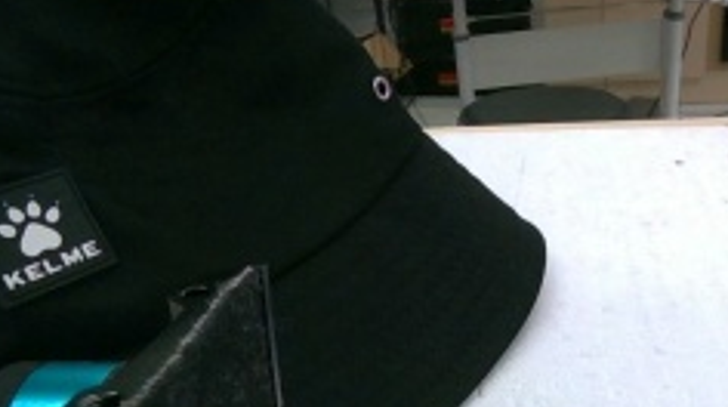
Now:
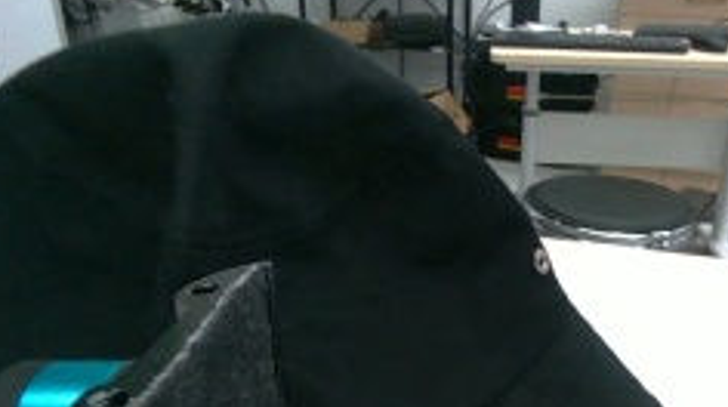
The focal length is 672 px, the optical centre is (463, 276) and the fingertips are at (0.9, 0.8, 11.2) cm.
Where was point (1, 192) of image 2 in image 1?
out of view
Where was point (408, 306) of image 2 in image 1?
[246, 147]
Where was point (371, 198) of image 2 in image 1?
[193, 43]
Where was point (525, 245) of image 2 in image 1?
[362, 72]
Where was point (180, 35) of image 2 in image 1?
out of view
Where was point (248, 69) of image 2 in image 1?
out of view
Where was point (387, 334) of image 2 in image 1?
[225, 176]
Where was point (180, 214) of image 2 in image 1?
out of view
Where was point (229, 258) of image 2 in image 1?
[36, 107]
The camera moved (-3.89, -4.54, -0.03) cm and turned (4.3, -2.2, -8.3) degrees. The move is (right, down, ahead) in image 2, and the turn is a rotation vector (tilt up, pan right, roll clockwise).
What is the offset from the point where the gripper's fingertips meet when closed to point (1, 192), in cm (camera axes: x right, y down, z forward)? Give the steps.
Same point in image 1: out of view, so can't triangulate
Estimated depth ≈ 21.9 cm
Right of the camera ≈ -15.2 cm
Down from the camera ≈ -2.8 cm
Offset = (right, down, depth) - fingertips = (-15.2, -2.8, 21.9) - (0.9, 0.8, 11.2) = (-16.1, -3.6, 10.7) cm
Between the fingers? no
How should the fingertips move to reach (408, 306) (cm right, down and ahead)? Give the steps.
Same point in image 1: (246, 147)
Lens distortion: small
Corrected for the turn = (246, 147) rotated by (-4.3, 2.2, 8.3) degrees = (293, 172)
Disparity in y = 172 - 306 = -134 px
Pixels from centre = 172 - 276 = -104 px
Depth = (focal length · move down - pixels from centre · move ahead) / disparity = (672 · (-4.54) - (-104) · (-0.03)) / (-134) = (-3050.88 - 3.12) / (-134) = -3054 / (-134) = 22.8 cm
Right of the camera = (x - centre x) · depth / focal length = (408 - 463) · 22.8 / 672 = -1.9 cm
Down from the camera = (y - centre y) · depth / focal length = (306 - 276) · 22.8 / 672 = 1.0 cm
Offset = (right, down, depth) - fingertips = (-1.9, 1.0, 22.8) - (0.9, 0.8, 11.2) = (-2.8, 0.2, 11.6) cm
Between the fingers? no
